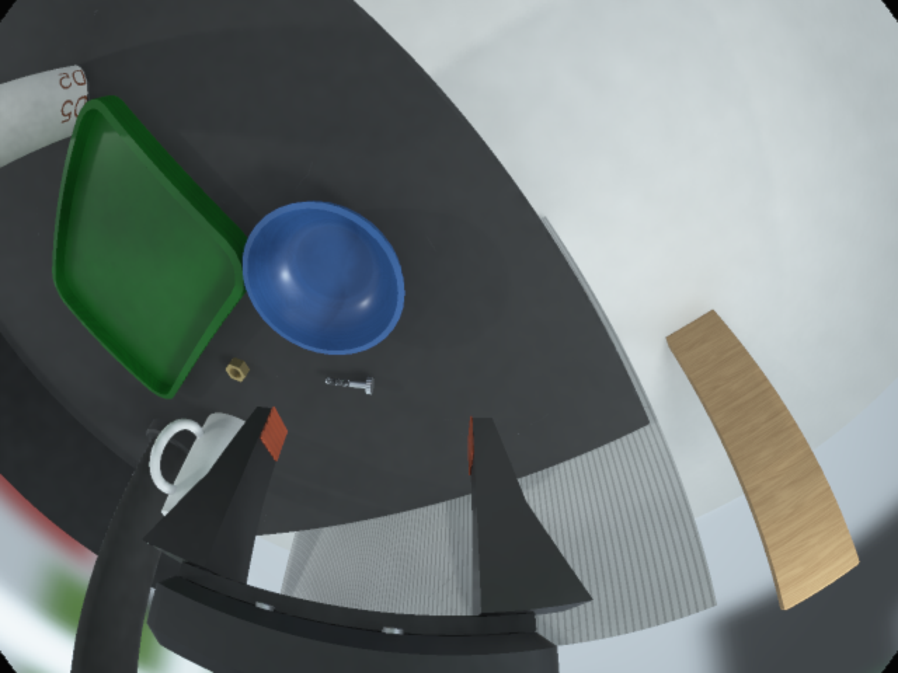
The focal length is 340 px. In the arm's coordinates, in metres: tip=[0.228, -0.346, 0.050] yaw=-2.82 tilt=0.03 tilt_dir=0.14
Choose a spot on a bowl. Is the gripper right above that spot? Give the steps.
Bowl: at (323, 278)
Spot straight below the gripper: (402, 299)
Error right in the image ≈ -0.043 m
Error up in the image ≈ 0.016 m
Image right, in the arm's axes = (cos(yaw), sin(yaw)) = (cos(-2.82), sin(-2.82)) = (-0.949, -0.316)
Image up, in the arm's axes = (-sin(yaw), cos(yaw)) = (0.316, -0.949)
Move = error right * image right + error up * image up = -0.043 * (-0.949, -0.316) + 0.016 * (0.316, -0.949) = (0.046, -0.002) m
Goal = tip + move = (0.228, -0.346) + (0.046, -0.002) = (0.274, -0.348) m
Distance to move = sqrt(0.046^2 + (-0.002)^2) = 0.046 m
Lined up (within 0.02 m)? 0.046 >= 0.02, so no
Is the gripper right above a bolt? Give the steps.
Bolt: at (352, 383)
Spot straight below the gripper: (402, 299)
Error right in the image ≈ -0.039 m
Error up in the image ≈ -0.062 m
Image right, in the arm's axes = (cos(yaw), sin(yaw)) = (cos(-2.82), sin(-2.82)) = (-0.949, -0.316)
Image up, in the arm's axes = (-sin(yaw), cos(yaw)) = (0.316, -0.949)
Move = error right * image right + error up * image up = -0.039 * (-0.949, -0.316) + (-0.062) * (0.316, -0.949) = (0.017, 0.071) m
Goal = tip + move = (0.228, -0.346) + (0.017, 0.071) = (0.245, -0.275) m
Distance to move = sqrt(0.017^2 + 0.071^2) = 0.073 m
Lined up (within 0.02 m)? 0.073 >= 0.02, so no
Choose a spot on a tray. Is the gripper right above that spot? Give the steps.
Tray: at (142, 248)
Spot straight below the gripper: (402, 299)
Error right in the image ≈ -0.187 m
Error up in the image ≈ 0.047 m
Image right, in the arm's axes = (cos(yaw), sin(yaw)) = (cos(-2.82), sin(-2.82)) = (-0.949, -0.316)
Image up, in the arm's axes = (-sin(yaw), cos(yaw)) = (0.316, -0.949)
Move = error right * image right + error up * image up = -0.187 * (-0.949, -0.316) + 0.047 * (0.316, -0.949) = (0.192, 0.014) m
Goal = tip + move = (0.228, -0.346) + (0.192, 0.014) = (0.420, -0.332) m
Distance to move = sqrt(0.192^2 + 0.014^2) = 0.193 m
Lined up (within 0.02 m)? 0.193 >= 0.02, so no
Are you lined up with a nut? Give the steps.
Nut: at (235, 372)
Spot straight below the gripper: (402, 299)
Error right in the image ≈ -0.140 m
Error up in the image ≈ -0.063 m
Image right, in the arm's axes = (cos(yaw), sin(yaw)) = (cos(-2.82), sin(-2.82)) = (-0.949, -0.316)
Image up, in the arm's axes = (-sin(yaw), cos(yaw)) = (0.316, -0.949)
Move = error right * image right + error up * image up = -0.140 * (-0.949, -0.316) + (-0.063) * (0.316, -0.949) = (0.113, 0.104) m
Goal = tip + move = (0.228, -0.346) + (0.113, 0.104) = (0.341, -0.242) m
Distance to move = sqrt(0.113^2 + 0.104^2) = 0.154 m
Lined up (within 0.02 m)? 0.154 >= 0.02, so no
